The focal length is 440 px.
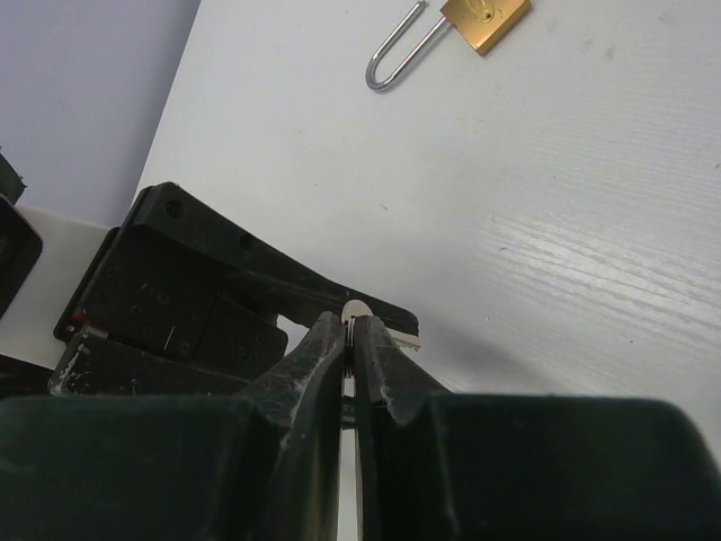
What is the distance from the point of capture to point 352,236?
14.90 inches

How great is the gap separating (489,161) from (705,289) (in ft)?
0.484

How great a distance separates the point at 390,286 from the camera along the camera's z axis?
1.125ft

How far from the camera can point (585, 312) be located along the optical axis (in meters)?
0.250

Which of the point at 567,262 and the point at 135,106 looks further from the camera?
the point at 135,106

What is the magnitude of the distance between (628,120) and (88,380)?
0.296m

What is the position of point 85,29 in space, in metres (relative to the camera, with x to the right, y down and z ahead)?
(-0.383, -0.333, 0.614)

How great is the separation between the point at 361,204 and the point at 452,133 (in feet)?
0.312

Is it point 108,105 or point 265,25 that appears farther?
point 108,105

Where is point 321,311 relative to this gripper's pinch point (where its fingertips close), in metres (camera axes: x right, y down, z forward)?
(-0.013, 0.001, 0.045)

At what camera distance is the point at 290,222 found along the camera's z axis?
1.427ft

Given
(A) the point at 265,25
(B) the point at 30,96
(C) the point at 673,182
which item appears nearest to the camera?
(C) the point at 673,182

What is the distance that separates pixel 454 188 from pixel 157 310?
22.5 cm

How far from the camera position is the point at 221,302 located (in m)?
0.189

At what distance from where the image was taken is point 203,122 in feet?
1.950

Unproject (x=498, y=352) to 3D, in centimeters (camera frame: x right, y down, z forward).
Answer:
(8.9, 5.4, 27.8)

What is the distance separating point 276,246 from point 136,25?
0.472 metres

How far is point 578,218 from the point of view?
26.2 cm

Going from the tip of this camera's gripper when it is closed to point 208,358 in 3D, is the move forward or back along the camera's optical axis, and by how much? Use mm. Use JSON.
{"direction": "forward", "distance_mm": 31}

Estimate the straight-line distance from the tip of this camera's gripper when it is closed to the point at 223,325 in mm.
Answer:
67

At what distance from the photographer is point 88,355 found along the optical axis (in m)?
0.146

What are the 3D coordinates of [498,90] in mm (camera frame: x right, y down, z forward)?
(100, -125, 312)

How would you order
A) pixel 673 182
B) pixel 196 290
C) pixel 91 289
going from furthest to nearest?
pixel 673 182, pixel 196 290, pixel 91 289

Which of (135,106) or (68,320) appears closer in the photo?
(68,320)

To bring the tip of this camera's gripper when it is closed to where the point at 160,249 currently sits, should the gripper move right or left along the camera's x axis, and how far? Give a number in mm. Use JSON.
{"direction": "left", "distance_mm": 75}

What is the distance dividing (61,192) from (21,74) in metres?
0.163

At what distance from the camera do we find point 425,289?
0.322 metres
